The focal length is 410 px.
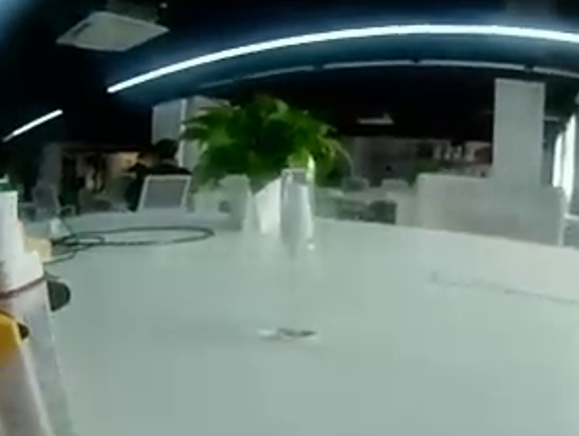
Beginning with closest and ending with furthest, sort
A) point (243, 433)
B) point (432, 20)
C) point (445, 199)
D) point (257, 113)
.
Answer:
point (243, 433), point (257, 113), point (445, 199), point (432, 20)

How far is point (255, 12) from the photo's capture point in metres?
3.565

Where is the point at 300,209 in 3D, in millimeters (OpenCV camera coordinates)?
(8, -6, 297)

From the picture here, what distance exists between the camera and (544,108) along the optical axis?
14.192ft

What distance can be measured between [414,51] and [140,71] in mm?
3178

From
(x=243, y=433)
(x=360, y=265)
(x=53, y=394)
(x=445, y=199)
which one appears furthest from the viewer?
(x=445, y=199)

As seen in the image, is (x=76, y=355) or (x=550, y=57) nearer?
(x=76, y=355)

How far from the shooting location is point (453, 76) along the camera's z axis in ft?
14.985

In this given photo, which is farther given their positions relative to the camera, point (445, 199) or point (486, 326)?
point (445, 199)

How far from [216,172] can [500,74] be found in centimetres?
465.9

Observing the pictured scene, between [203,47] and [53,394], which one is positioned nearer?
[53,394]

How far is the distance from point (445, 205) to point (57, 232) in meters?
1.133

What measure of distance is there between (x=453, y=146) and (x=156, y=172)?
3.326 metres

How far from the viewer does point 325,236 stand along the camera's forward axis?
91.6cm

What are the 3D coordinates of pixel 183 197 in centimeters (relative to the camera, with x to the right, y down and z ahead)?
(-85.0, -18.6, 325.3)

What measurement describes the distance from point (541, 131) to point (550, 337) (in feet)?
16.171

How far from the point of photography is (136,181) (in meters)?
3.255

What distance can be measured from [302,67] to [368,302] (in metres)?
4.755

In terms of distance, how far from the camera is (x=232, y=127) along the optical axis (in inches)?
34.24

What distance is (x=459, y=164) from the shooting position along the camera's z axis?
4.609m

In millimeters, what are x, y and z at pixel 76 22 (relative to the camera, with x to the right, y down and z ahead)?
(-2030, -1930, 3211)

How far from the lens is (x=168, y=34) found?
12.793 feet

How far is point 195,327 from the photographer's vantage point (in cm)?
32.3
